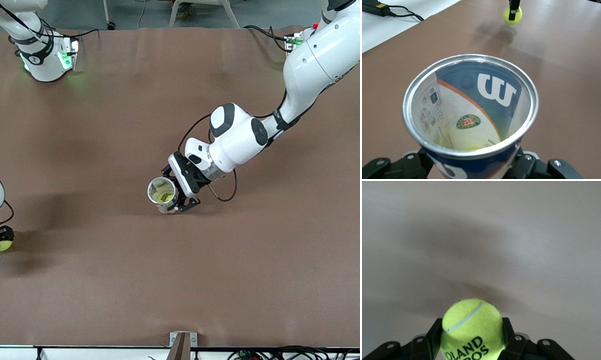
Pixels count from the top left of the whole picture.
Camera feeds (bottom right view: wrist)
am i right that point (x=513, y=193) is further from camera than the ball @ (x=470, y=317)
yes
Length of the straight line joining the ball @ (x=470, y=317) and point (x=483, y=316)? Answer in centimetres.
About 1.2 cm, straight-line.
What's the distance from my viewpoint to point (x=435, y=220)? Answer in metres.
Roughly 0.175 m from the viewpoint.
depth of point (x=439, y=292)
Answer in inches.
I'd say 7.6 in.
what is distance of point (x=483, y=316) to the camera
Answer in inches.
About 4.9 in.
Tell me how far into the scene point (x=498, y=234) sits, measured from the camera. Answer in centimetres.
About 17.7 cm from the camera.
